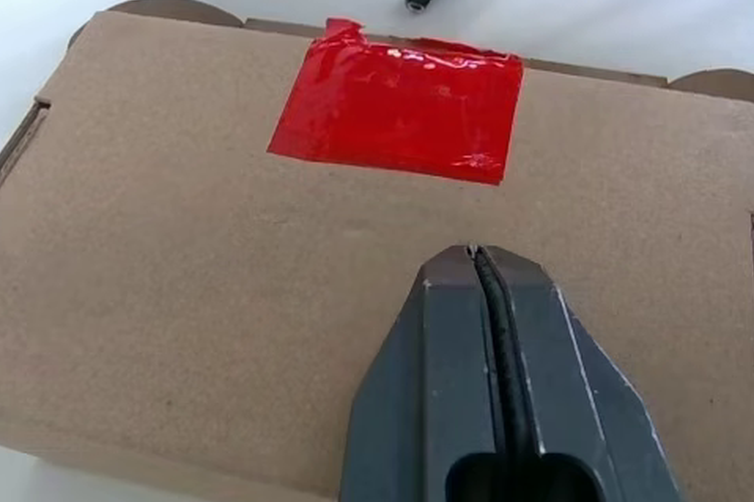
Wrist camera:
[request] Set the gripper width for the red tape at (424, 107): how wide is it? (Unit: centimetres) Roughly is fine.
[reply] about 5cm
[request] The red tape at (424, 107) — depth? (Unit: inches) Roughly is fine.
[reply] about 5in
